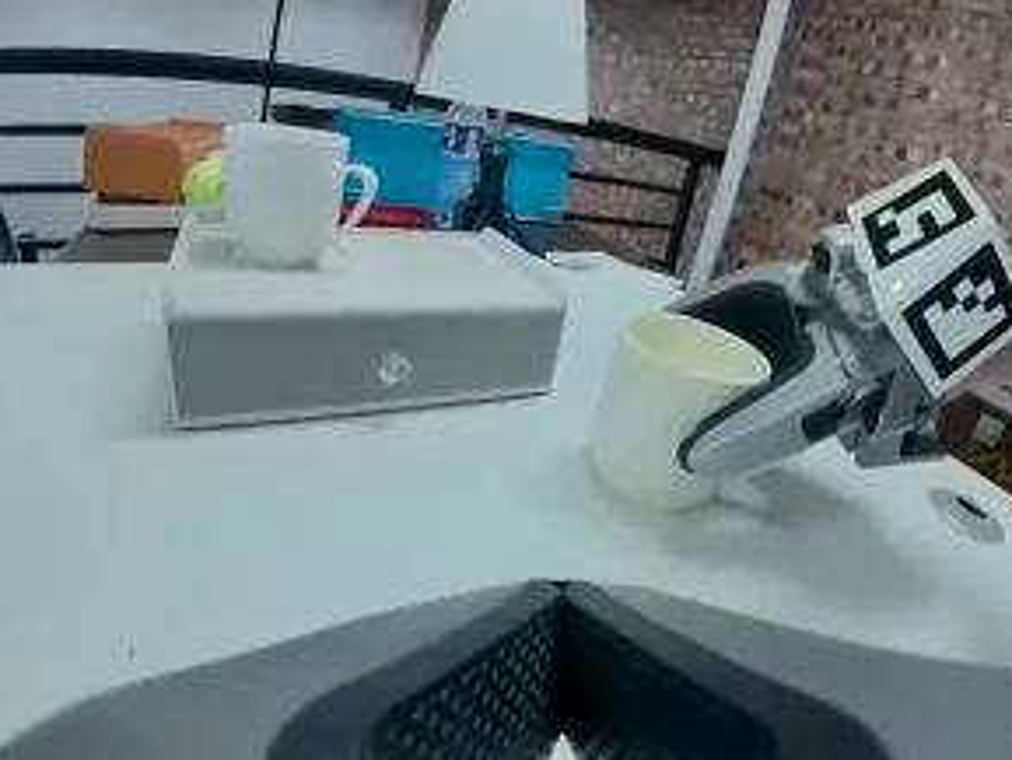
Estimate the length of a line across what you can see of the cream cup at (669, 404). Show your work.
True size ≈ 11.5 cm
Endpoints: (627, 500), (706, 325)
Apparent size = √((706 - 627)² + (500 - 325)²) = 192 px
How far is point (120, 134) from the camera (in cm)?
52.1
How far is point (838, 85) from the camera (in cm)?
193.2
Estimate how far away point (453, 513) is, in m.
0.25
